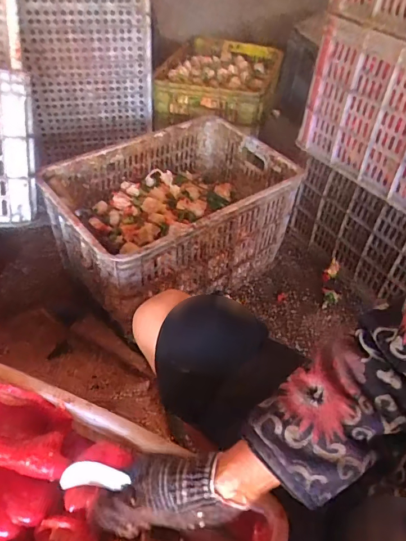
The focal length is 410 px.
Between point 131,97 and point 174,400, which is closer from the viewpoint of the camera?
point 174,400

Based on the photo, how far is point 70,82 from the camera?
108.0 cm

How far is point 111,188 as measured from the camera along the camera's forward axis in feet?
3.378

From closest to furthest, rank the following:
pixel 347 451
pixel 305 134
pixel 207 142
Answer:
pixel 347 451 → pixel 305 134 → pixel 207 142

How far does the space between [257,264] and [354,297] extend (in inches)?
10.37

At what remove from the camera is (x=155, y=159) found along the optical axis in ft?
3.516

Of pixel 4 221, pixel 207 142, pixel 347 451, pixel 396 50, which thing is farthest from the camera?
pixel 207 142

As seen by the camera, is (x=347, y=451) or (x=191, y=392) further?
(x=191, y=392)

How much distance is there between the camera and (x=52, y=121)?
1.166 meters

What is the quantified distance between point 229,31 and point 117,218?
3.601ft

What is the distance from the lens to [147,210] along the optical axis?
0.983 m

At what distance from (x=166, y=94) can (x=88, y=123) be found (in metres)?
0.245

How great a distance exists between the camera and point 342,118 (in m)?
0.873

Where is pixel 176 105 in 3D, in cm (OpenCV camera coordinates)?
(-8.2, -50.6, 125.0)

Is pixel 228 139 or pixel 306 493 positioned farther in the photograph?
pixel 228 139

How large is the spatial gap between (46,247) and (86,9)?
0.594 metres

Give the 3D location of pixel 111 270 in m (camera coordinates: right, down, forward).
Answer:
(-0.168, 0.001, 0.745)

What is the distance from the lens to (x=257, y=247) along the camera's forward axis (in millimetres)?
1041

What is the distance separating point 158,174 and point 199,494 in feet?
2.888

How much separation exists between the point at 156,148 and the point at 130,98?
0.751 ft

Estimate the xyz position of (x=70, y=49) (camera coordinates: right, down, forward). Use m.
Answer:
(-0.331, -0.552, 1.019)

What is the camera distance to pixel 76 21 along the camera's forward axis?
0.961m

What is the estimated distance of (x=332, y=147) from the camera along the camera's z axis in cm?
94.0
